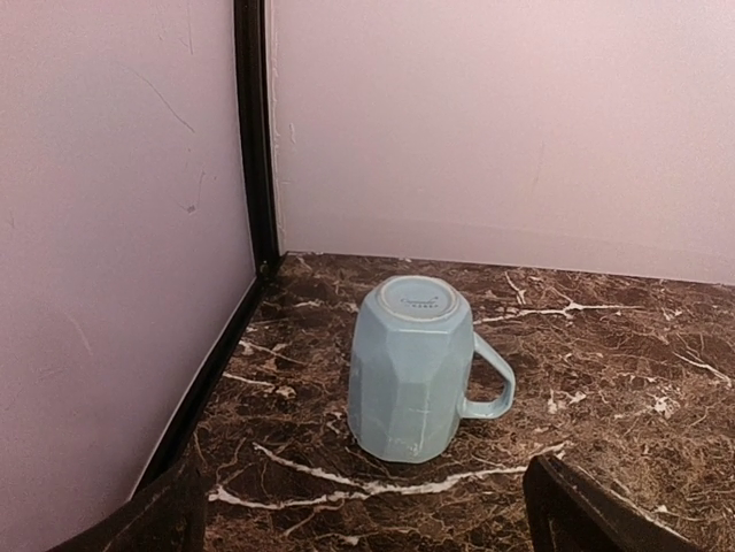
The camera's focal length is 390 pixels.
Camera-to-point 102,447 range, in cm?
22

Estimate depth: point 51,183. [cm]
18

distance from camera to point 625,330, in cm?
37

